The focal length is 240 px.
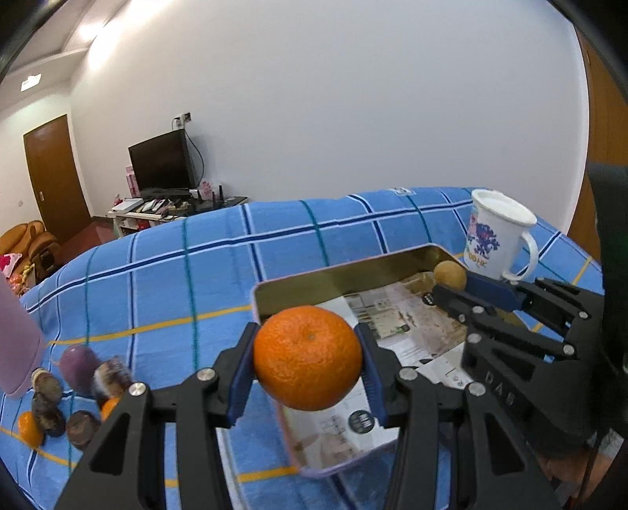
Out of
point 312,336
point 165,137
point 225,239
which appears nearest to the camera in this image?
point 312,336

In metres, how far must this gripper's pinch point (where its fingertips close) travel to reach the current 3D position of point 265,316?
0.094

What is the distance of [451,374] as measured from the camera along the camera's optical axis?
158 millimetres

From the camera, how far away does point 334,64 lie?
0.848 meters

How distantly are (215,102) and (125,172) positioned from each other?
1540 mm

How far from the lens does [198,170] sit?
1500mm

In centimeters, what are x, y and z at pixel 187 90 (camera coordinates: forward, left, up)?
(116.4, 82.9, 122.7)

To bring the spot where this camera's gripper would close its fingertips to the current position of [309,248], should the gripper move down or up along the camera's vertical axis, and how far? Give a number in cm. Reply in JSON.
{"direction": "up", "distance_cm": 5.8}

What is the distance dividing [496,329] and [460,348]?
0.354ft

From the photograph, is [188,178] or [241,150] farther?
[188,178]

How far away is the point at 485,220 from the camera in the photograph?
0.734ft

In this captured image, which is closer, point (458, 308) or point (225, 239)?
point (458, 308)

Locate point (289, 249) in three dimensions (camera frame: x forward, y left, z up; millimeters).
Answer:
(271, 20, 22)

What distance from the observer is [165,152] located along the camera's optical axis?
135.7 centimetres

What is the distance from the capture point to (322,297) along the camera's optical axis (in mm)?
230

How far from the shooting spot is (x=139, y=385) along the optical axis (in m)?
0.064

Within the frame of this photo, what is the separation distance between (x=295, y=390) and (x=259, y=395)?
0.100 meters

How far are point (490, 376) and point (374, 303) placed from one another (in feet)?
0.532

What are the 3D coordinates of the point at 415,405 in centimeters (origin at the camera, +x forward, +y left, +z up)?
(6.1, -3.4, -4.3)

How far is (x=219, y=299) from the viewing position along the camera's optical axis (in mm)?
238

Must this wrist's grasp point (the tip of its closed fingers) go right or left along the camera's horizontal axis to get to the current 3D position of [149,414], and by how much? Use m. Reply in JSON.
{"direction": "left", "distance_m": 0.052}

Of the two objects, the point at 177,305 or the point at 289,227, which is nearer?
the point at 177,305

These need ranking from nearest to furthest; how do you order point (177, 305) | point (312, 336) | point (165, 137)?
point (312, 336) < point (177, 305) < point (165, 137)

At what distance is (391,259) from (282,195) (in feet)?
4.169

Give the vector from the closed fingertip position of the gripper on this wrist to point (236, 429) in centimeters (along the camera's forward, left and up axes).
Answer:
(0.5, 5.0, -7.8)

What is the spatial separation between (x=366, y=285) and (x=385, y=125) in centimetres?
104.5

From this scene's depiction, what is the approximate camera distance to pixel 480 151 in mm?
812
